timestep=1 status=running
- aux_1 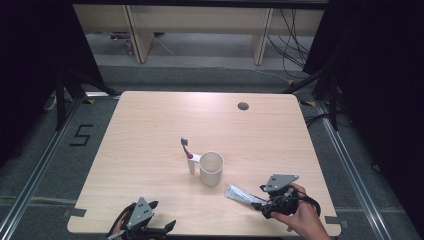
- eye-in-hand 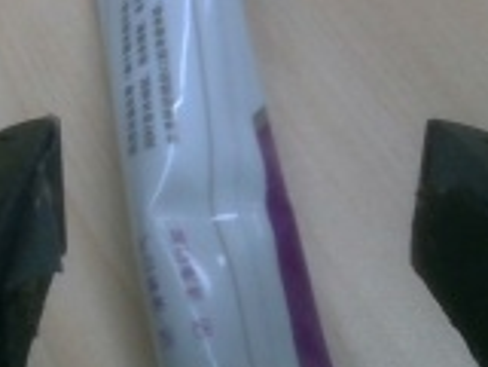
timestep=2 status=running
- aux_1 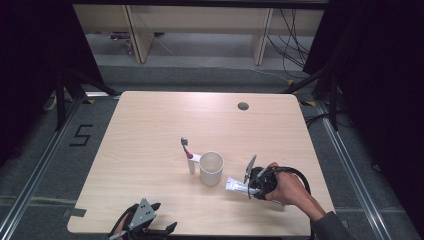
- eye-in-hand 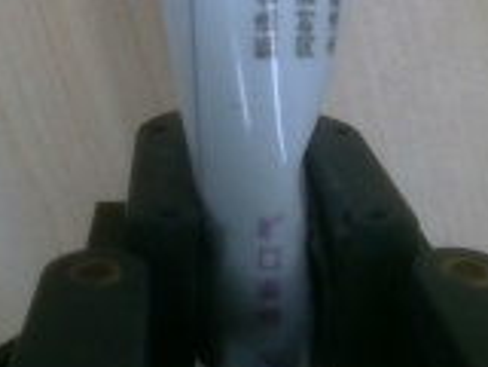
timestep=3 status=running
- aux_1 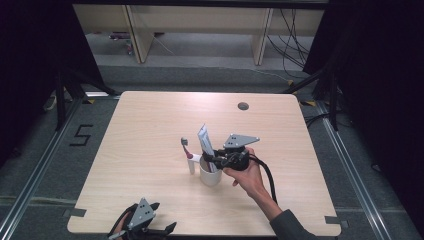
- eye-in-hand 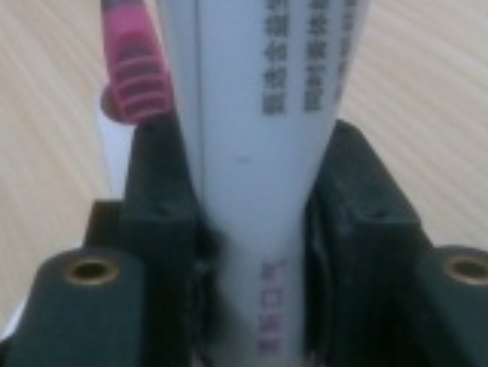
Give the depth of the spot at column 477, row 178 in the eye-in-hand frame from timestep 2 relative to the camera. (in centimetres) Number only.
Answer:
13.6
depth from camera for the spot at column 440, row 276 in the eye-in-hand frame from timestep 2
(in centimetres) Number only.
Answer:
7.4
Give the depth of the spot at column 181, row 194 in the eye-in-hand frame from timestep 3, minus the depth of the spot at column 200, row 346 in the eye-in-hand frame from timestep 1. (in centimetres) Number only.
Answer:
-3.5
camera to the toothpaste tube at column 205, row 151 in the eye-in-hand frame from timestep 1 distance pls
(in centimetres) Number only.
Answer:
12.5
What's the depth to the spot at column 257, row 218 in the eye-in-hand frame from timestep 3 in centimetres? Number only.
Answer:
7.9
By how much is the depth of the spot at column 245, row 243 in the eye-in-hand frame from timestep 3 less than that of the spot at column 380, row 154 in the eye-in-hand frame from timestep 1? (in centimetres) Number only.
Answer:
7.9
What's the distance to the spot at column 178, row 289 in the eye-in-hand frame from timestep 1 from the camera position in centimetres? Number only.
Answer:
11.5
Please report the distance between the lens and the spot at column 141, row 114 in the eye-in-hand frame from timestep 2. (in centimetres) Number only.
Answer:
12.4
